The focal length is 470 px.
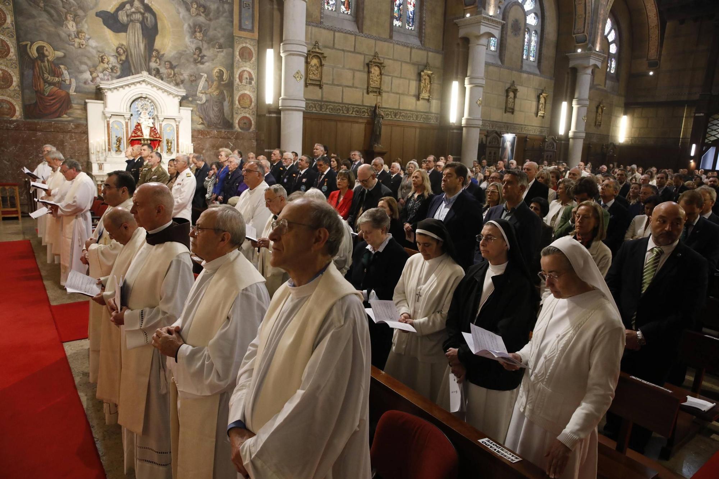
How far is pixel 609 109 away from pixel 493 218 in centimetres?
2448

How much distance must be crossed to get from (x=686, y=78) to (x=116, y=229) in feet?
94.0

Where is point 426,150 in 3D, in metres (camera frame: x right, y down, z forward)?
(2.56, -3.40, 17.83)

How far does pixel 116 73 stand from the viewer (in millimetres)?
11812

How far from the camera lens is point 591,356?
2.20 meters

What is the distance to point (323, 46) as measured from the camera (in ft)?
47.9

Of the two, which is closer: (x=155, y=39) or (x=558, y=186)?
(x=558, y=186)

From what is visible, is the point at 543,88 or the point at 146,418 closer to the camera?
the point at 146,418

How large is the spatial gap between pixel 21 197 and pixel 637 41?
94.1 ft

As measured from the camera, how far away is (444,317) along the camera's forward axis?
318 cm

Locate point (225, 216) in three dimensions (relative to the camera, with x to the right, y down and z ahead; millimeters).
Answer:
(-726, -122, 2525)

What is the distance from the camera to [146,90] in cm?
1205

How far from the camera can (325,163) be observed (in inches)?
342

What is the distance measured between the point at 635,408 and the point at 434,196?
12.1ft

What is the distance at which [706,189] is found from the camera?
581cm

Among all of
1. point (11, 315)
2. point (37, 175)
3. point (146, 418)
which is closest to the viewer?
point (146, 418)

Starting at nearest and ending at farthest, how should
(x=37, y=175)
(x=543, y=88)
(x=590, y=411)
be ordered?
1. (x=590, y=411)
2. (x=37, y=175)
3. (x=543, y=88)

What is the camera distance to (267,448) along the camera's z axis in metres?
1.64

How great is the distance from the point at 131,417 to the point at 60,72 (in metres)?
11.3

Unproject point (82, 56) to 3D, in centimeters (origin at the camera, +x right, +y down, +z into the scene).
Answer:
(-674, -444, 1134)

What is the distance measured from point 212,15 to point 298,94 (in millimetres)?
3212

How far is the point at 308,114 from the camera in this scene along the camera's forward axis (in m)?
14.7

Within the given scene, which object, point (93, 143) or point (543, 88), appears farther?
point (543, 88)
